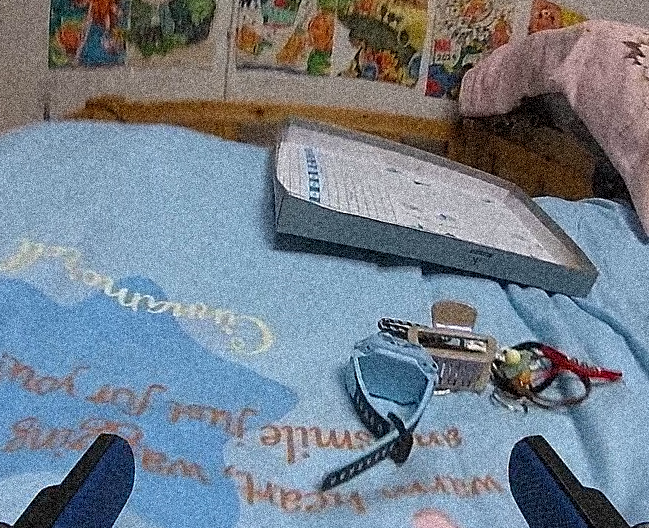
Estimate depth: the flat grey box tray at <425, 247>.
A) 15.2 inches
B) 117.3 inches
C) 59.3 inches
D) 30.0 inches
A
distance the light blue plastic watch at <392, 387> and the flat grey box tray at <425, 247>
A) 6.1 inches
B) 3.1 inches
A
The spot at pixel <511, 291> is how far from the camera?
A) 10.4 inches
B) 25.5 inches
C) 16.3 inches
C
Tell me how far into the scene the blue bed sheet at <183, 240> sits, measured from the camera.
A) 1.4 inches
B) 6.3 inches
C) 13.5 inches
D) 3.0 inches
C
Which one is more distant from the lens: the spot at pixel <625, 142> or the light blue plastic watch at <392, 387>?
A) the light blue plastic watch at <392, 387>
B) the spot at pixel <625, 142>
B
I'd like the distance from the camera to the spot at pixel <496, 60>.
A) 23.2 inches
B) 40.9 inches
B
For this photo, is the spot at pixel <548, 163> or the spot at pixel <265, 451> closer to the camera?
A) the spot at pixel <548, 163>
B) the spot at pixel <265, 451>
B
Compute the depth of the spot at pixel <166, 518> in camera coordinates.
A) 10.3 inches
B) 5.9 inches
B
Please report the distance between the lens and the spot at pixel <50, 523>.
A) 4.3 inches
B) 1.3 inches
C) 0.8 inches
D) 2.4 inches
D
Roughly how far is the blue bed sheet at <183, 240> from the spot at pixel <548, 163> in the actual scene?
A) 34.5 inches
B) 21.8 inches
A
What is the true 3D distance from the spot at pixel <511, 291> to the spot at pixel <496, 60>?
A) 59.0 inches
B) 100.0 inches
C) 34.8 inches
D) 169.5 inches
C
